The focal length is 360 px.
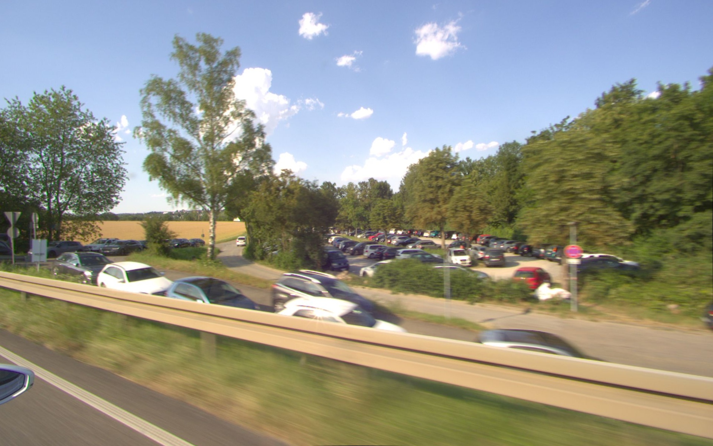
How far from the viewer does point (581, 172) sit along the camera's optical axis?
56.8ft

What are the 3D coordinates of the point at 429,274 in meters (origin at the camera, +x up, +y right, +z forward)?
(-2.59, 4.37, 21.89)

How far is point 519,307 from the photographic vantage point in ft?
60.2

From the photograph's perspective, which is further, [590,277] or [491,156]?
[491,156]

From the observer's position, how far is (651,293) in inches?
716

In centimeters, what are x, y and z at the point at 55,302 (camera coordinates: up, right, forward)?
(-131, -564, 683)

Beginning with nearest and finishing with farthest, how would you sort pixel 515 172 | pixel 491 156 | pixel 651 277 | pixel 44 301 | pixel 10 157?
pixel 44 301 → pixel 651 277 → pixel 10 157 → pixel 515 172 → pixel 491 156

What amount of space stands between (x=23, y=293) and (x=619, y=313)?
871 inches

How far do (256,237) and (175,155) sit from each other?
18.0 m

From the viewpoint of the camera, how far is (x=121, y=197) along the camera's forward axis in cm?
3955

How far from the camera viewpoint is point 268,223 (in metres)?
39.9

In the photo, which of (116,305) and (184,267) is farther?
(184,267)

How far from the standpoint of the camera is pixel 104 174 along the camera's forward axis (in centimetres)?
3564

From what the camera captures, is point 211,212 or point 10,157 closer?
point 211,212

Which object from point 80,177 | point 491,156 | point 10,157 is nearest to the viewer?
point 10,157

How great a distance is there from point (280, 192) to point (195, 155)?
10.5m

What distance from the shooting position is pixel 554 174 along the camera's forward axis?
17.7m

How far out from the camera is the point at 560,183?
1818cm

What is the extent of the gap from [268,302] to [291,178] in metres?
22.2

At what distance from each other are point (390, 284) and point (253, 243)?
23.9 metres

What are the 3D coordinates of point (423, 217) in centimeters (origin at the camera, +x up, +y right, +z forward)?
(143, 775, 4274)

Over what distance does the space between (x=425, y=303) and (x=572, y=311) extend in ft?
23.4

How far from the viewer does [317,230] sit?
31.2 m
